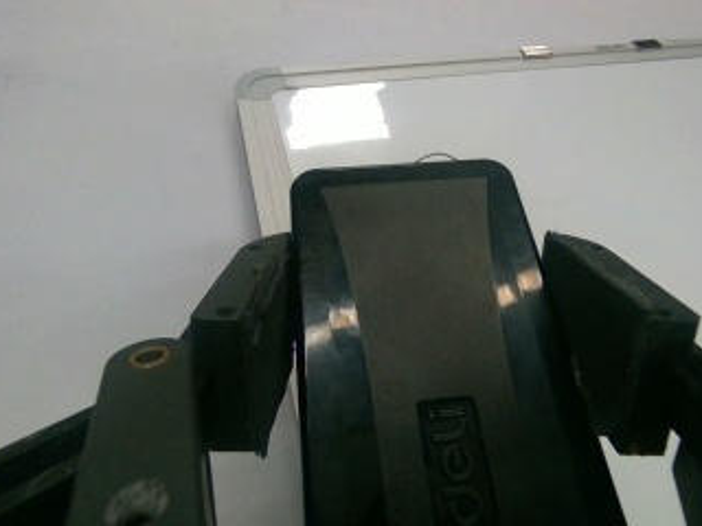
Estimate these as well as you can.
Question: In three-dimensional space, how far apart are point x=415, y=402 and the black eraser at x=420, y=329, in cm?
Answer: It's about 1.3 cm.

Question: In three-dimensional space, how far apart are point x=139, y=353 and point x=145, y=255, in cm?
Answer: It's about 13.1 cm.

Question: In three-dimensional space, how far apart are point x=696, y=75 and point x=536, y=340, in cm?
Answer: It's about 29.0 cm.

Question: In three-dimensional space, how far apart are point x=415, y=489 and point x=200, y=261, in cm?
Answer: It's about 14.0 cm.

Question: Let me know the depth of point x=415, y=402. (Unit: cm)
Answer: It's about 7.8 cm away.

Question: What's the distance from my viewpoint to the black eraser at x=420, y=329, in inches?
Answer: Maybe 3.3 in.

